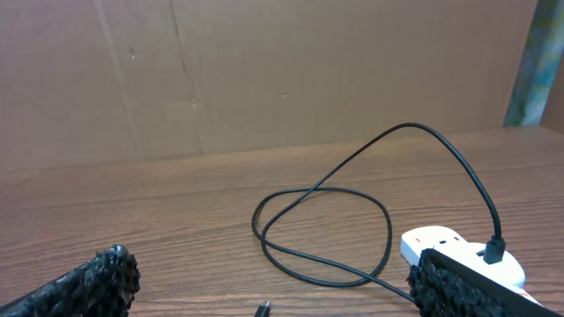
Give me the depth of the point at 151,179.
56.5 centimeters.
How far is the point at 34,137 from where the picture was taken?
63.2 centimeters.
38 centimeters — is the point at 214,67 closer than that to the camera?
No.
For this photo, is the point at 445,208 or the point at 510,31 closer to the camera?
The point at 445,208.
For this image, determine the depth of the point at 362,43.
56.1 centimeters.
